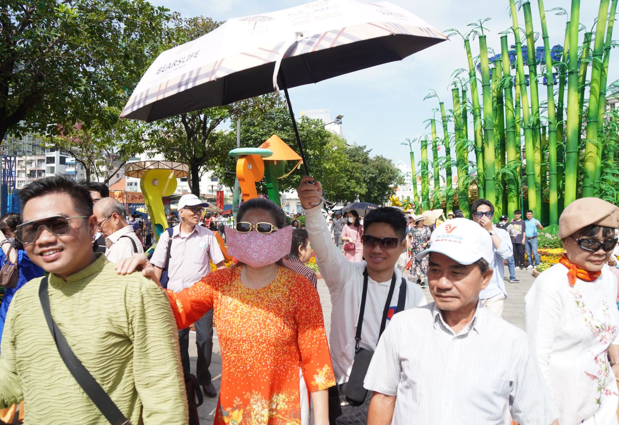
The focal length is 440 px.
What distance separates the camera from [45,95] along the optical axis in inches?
314

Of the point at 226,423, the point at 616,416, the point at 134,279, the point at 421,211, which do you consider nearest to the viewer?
the point at 134,279

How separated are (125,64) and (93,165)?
22199mm

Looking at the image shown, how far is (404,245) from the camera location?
2.70 metres

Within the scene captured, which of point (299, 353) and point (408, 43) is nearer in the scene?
point (299, 353)

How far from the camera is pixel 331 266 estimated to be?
239cm

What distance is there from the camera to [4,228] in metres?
4.68

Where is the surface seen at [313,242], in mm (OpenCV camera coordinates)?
(24, 164, 2375)

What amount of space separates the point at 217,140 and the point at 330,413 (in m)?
16.9

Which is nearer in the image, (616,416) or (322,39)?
(322,39)

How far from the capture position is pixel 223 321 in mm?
2053

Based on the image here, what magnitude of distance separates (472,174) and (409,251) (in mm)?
12171

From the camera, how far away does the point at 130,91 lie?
8562 mm

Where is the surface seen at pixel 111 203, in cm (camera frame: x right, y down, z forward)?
(-181, -8, 402)

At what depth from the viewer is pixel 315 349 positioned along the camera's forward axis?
6.66 feet

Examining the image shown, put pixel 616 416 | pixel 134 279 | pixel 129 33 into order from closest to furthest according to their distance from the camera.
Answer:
pixel 134 279, pixel 616 416, pixel 129 33

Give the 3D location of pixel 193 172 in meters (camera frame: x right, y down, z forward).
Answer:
(-4.45, -1.52, 16.94)

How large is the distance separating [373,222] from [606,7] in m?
19.1

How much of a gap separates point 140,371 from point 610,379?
7.67 feet

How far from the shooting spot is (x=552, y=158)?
18000 mm

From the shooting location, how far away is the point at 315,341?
204 centimetres

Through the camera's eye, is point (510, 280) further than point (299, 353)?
Yes

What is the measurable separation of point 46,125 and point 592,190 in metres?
18.1
